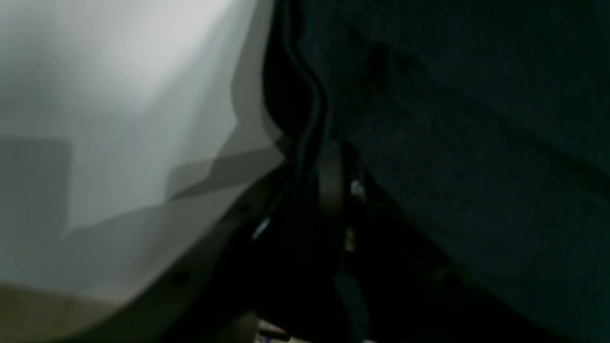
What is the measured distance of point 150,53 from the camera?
9.8cm

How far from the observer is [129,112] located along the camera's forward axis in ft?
0.330

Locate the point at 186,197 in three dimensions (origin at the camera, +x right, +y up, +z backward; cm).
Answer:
(-4.2, -0.9, -11.2)

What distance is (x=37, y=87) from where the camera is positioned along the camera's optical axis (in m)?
0.096

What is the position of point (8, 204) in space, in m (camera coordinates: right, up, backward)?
(-0.093, -0.010, -0.100)

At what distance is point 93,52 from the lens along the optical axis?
3.77 inches

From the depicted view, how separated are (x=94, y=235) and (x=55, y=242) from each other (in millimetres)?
12

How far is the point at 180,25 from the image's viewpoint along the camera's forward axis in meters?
0.099

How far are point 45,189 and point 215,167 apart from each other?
0.052m

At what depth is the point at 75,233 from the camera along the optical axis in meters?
0.106

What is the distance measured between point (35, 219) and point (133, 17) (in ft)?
0.236

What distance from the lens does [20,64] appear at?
9.4cm

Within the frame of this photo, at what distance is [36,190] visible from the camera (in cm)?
10.1

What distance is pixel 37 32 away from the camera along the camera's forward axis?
0.093 metres

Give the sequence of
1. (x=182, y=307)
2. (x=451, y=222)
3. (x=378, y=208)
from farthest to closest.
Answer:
(x=451, y=222)
(x=378, y=208)
(x=182, y=307)

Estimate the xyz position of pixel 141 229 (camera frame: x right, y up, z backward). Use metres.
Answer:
(-0.056, -0.020, -0.110)

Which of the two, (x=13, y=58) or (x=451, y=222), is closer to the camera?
(x=13, y=58)

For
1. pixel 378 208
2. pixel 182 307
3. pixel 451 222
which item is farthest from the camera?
pixel 451 222

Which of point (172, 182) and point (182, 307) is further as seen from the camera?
point (172, 182)

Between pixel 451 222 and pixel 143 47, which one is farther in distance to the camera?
pixel 451 222

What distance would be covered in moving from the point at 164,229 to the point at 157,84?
50 mm

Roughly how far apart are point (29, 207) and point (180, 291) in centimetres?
7.7

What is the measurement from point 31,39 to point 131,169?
4.6 centimetres
